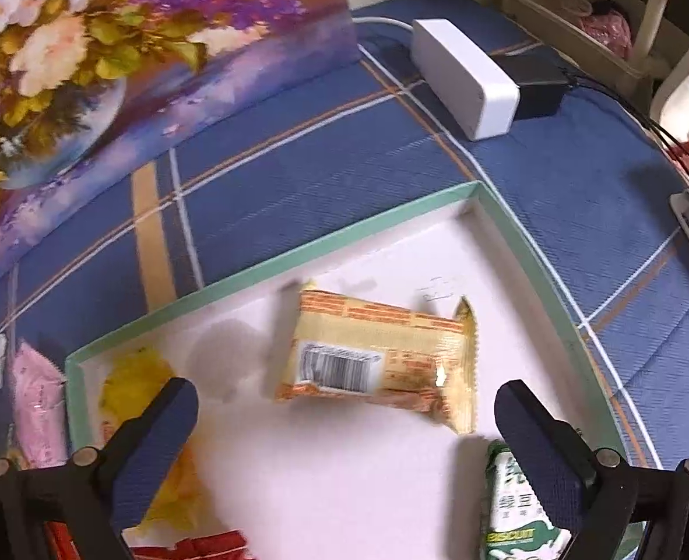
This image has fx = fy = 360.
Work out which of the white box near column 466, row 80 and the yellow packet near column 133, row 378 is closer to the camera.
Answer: The yellow packet.
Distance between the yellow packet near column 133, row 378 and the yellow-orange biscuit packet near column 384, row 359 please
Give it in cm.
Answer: 13.5 cm.
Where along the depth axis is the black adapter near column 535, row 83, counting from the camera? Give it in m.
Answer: 0.205 m.
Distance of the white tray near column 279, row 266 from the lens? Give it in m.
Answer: 0.195 m.
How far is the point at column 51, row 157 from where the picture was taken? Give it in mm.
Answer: 228 mm.
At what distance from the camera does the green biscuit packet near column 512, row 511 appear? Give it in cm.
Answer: 12.6 cm.
